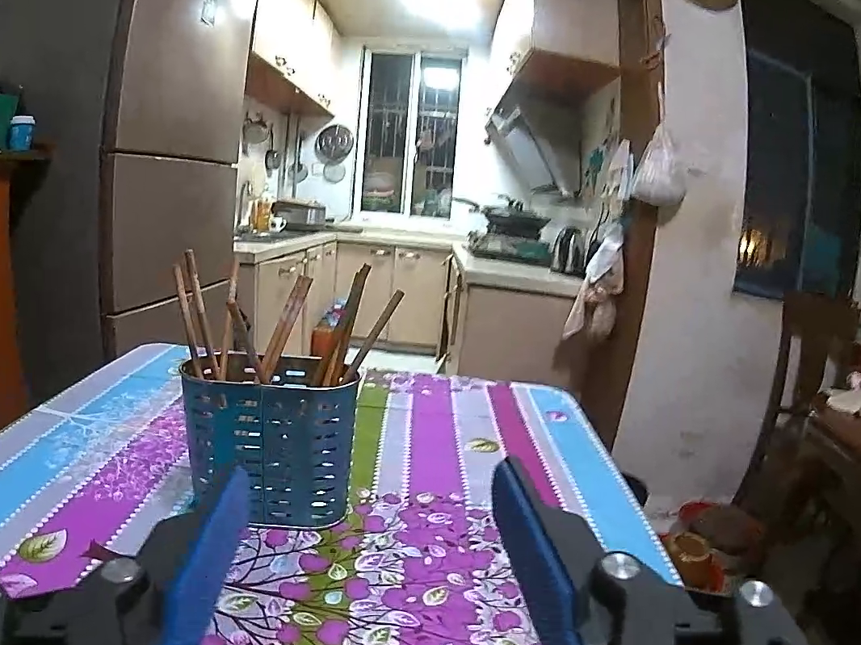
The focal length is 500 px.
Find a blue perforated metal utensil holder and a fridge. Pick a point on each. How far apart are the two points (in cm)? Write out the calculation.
Blue perforated metal utensil holder: at (289, 435), depth ≈ 39.6 cm
Fridge: at (123, 38), depth ≈ 79.7 cm
Difference across the image ≈ 86.1 cm
Depth difference = 79.7 − 39.6 = 40.1 cm
Distance = √(difference across the image² + depth difference²) = √(86.1² + 40.1²) = 95.0 cm
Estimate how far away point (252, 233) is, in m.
2.73
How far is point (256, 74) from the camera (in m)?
2.21
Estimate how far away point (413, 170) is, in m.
3.65
